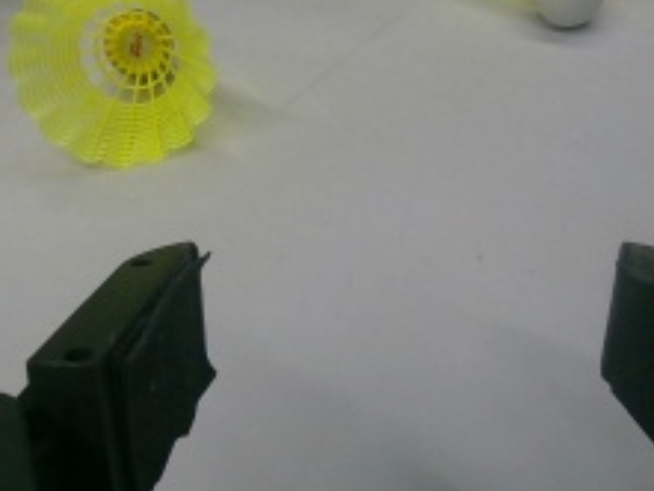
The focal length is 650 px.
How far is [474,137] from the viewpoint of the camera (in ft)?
0.696

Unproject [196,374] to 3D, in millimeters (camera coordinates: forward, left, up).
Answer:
(96, 19, -19)

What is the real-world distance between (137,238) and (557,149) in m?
0.133

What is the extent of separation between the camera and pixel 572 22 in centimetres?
25.1

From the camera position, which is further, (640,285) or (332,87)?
(332,87)

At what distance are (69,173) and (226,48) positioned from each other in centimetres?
9.5

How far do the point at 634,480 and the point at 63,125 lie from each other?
0.654 ft

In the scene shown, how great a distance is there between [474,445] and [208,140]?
0.482ft

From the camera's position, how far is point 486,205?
18.6cm

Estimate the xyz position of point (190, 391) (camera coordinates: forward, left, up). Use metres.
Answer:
(0.093, 0.019, -0.021)

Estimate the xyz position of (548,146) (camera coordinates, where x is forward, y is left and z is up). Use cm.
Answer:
(20.3, -7.1, 3.2)

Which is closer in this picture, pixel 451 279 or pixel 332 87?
pixel 451 279

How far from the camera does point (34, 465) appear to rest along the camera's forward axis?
6.3 cm

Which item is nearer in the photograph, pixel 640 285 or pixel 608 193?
pixel 640 285

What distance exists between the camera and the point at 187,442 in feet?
0.462

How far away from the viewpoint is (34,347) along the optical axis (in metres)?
0.168

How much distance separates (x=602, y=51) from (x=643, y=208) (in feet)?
0.304

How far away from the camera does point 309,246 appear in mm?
183

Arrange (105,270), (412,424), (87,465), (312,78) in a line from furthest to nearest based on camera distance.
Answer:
1. (312,78)
2. (105,270)
3. (412,424)
4. (87,465)

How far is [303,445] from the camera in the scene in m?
0.137

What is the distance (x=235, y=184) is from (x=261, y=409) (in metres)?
0.088

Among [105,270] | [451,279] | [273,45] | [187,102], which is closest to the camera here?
[451,279]

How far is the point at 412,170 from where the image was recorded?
0.203 m
